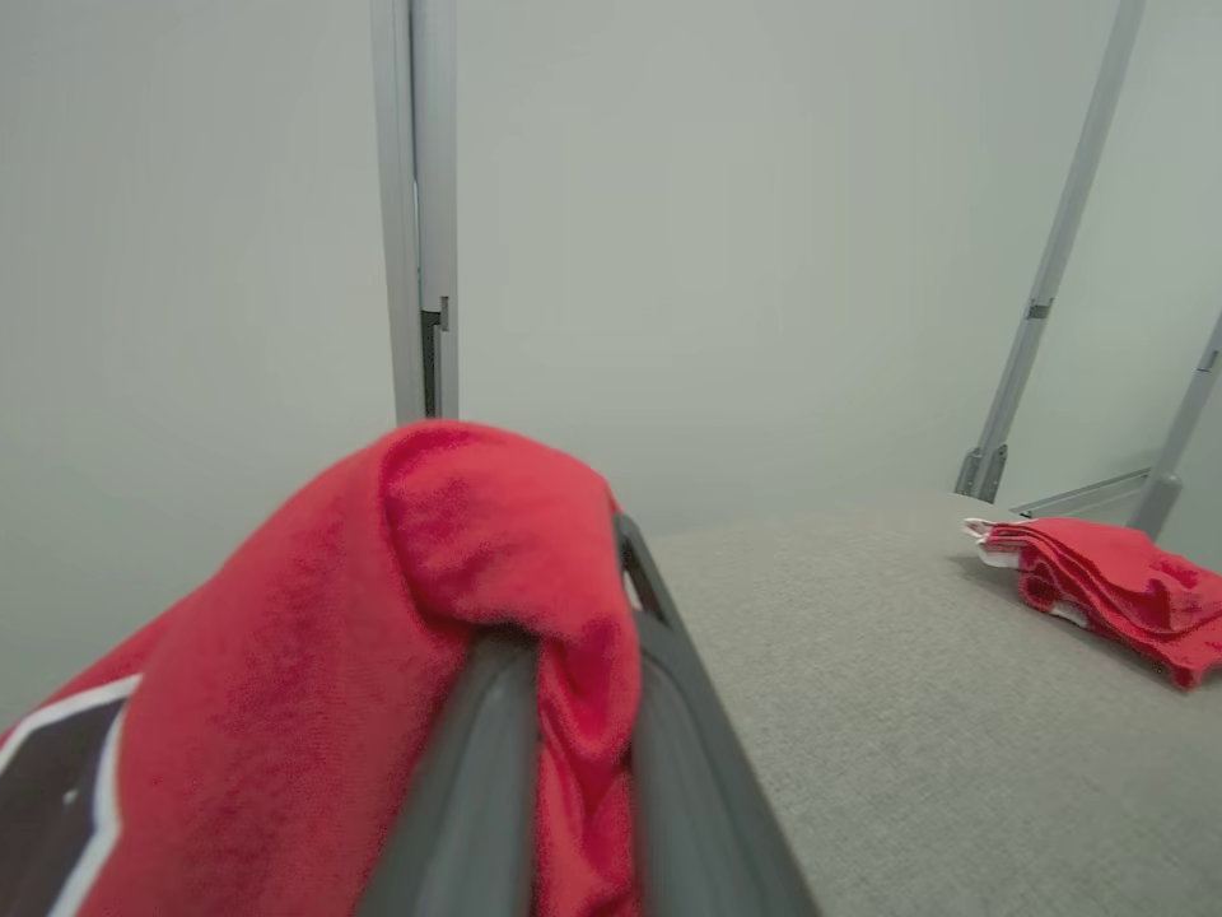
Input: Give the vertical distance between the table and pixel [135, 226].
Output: Around 18.5 cm
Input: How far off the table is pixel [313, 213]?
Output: Around 20.2 cm
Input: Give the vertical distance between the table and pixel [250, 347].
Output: Around 8.4 cm
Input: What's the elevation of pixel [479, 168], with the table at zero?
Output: Around 25.2 cm
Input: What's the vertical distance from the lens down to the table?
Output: Around 22.0 cm
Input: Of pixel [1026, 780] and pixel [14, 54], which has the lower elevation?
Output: Pixel [1026, 780]
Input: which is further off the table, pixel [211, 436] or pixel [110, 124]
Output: Pixel [110, 124]
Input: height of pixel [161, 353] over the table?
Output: Around 8.0 cm
